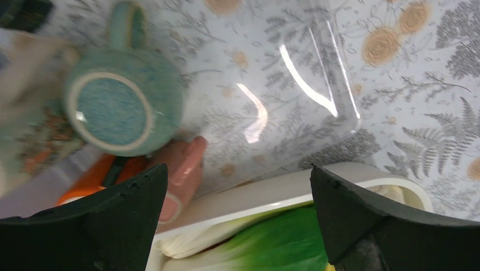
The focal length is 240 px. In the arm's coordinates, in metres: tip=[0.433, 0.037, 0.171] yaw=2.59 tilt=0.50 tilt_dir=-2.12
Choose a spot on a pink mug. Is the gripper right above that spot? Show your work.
Pink mug: pixel (180, 153)
Spot straight below the gripper: (239, 106)
Gap right in the image ≈ -0.068 m
Gap up in the image ≈ -0.049 m
Image right, in the arm's axes = (cos(yaw), sin(yaw)) = (cos(2.59), sin(2.59)) = (-0.852, 0.524)
Image up, in the arm's axes = (-sin(yaw), cos(yaw)) = (-0.524, -0.852)
Move = gap right * image right + gap up * image up = -0.068 * (-0.852, 0.524) + (-0.049) * (-0.524, -0.852) = (0.084, 0.006) m
Goal = tip + move = (0.433, 0.037) + (0.084, 0.006) = (0.517, 0.043) m
Distance to move = sqrt(0.084^2 + 0.006^2) = 0.084 m
Lined up (within 0.02 m)? 0.084 >= 0.02, so no
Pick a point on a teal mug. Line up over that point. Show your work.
Teal mug: pixel (124, 94)
Spot straight below the gripper: (239, 106)
Gap right in the image ≈ -0.097 m
Gap up in the image ≈ 0.031 m
Image right, in the arm's axes = (cos(yaw), sin(yaw)) = (cos(2.59), sin(2.59)) = (-0.852, 0.524)
Image up, in the arm's axes = (-sin(yaw), cos(yaw)) = (-0.524, -0.852)
Move = gap right * image right + gap up * image up = -0.097 * (-0.852, 0.524) + 0.031 * (-0.524, -0.852) = (0.066, -0.077) m
Goal = tip + move = (0.433, 0.037) + (0.066, -0.077) = (0.499, -0.040) m
Distance to move = sqrt(0.066^2 + (-0.077)^2) = 0.101 m
Lined up before moving (within 0.02 m)? 0.101 >= 0.02, so no
